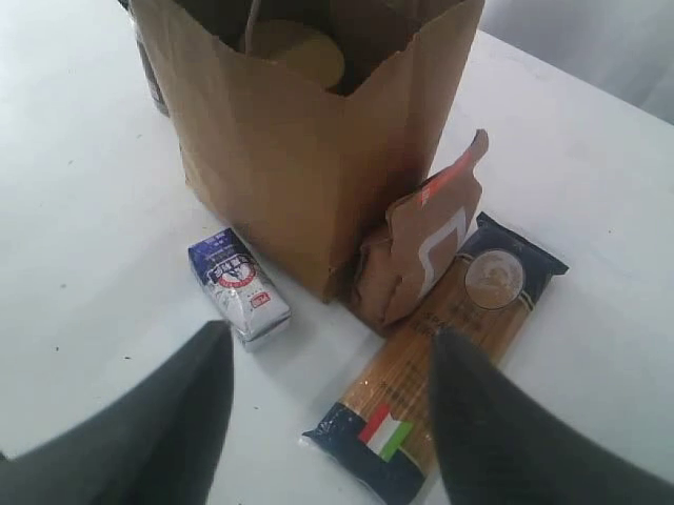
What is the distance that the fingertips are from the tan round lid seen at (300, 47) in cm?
38.3 centimetres
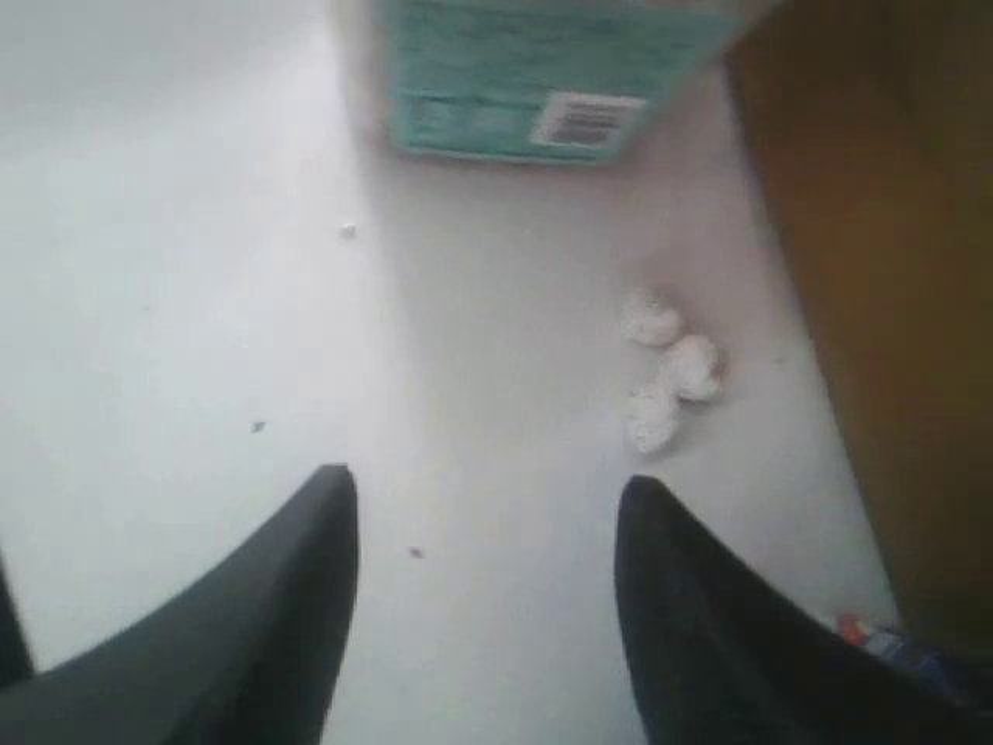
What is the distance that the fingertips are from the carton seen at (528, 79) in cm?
10.1 centimetres
